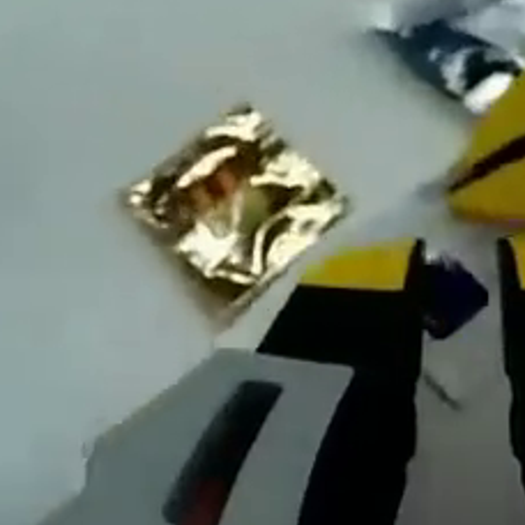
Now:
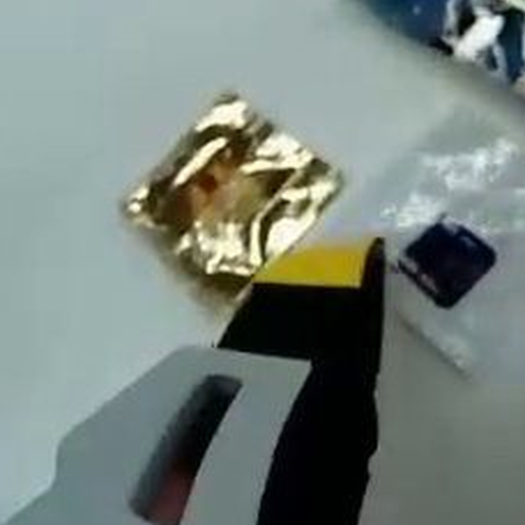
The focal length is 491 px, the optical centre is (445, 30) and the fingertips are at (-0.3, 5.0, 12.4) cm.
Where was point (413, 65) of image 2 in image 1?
[424, 108]
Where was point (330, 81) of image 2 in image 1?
[344, 110]
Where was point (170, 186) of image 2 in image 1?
[175, 185]
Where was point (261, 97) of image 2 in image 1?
[275, 114]
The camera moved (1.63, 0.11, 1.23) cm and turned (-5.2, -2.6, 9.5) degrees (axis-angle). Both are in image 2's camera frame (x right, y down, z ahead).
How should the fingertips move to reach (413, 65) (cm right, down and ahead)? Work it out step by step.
Match in image 1: (424, 108)
Lens distortion: small
Without the rotation = (424, 108) rotated by (5.2, 2.6, -9.5) degrees = (456, 64)
Disparity in x = 456 - 413 = 43 px
Pixels from centre = 456 - 445 = 11 px
Depth = (focal length · move right - pixels from centre · move ahead) / disparity = (491 · 1.63 - 11 · 1.23) / 43 = (800.33 - 13.53) / 43 = 786.8 / 43 = 18.3 cm
Right of the camera = (x - centre x) · depth / focal length = (413 - 445) · 18.3 / 491 = -1.2 cm
Down from the camera = (y - centre y) · depth / focal length = (65 - 30) · 18.3 / 491 = 1.3 cm
Offset = (right, down, depth) - fingertips = (-1.2, 1.3, 18.3) - (-0.3, 5.0, 12.4) = (-0.9, -3.7, 5.9) cm
Would the fingertips close on that exact spot? no
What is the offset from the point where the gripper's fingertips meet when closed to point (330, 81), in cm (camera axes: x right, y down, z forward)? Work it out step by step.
Match in image 1: (344, 110)
Lens distortion: small
Without the rotation = (344, 110) rotated by (5.2, 2.6, -9.5) degrees = (379, 78)
Disparity in x = 379 - 330 = 49 px
Pixels from centre = 379 - 445 = -66 px
Depth = (focal length · move right - pixels from centre · move ahead) / disparity = (491 · 1.63 - (-66) · 1.23) / 49 = (800.33 - (-81.18)) / 49 = 881.51 / 49 = 18.0 cm
Right of the camera = (x - centre x) · depth / focal length = (330 - 445) · 18.0 / 491 = -4.2 cm
Down from the camera = (y - centre y) · depth / focal length = (81 - 30) · 18.0 / 491 = 1.9 cm
Offset = (right, down, depth) - fingertips = (-4.2, 1.9, 18.0) - (-0.3, 5.0, 12.4) = (-3.9, -3.1, 5.6) cm
Would the fingertips close on that exact spot? no
